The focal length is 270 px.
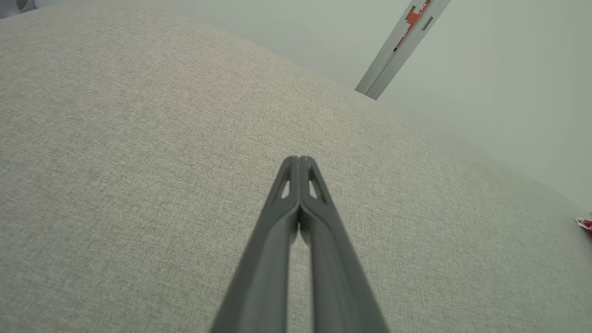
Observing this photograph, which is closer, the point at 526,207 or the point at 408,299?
the point at 408,299

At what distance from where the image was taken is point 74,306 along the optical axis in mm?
132

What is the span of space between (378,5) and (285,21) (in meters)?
0.232

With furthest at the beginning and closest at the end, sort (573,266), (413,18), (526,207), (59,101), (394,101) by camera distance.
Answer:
1. (394,101)
2. (413,18)
3. (526,207)
4. (573,266)
5. (59,101)

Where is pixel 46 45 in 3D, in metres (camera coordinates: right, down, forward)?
(-0.240, -0.116, 0.232)

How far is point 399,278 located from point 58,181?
0.827 ft

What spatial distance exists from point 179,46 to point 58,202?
9.16 inches

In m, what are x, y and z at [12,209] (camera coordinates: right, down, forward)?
(-0.163, 0.025, 0.142)

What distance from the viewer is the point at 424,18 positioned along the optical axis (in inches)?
24.51

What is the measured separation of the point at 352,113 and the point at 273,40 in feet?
1.473

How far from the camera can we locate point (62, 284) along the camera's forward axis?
0.135 m

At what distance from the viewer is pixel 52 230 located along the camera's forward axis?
145 millimetres

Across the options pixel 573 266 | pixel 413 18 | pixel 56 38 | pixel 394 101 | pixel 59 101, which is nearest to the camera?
pixel 59 101

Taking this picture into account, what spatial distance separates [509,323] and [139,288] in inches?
11.69

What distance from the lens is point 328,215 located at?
0.075 meters

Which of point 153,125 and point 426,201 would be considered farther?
point 426,201

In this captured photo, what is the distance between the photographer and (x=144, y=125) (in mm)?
211

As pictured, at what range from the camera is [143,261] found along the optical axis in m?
0.155

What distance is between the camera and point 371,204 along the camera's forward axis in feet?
0.834

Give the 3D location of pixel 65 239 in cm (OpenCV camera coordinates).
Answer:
(-13.1, 4.2, 14.5)

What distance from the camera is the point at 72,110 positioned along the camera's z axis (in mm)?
195

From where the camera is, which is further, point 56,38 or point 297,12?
point 297,12

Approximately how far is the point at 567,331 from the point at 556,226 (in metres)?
0.209
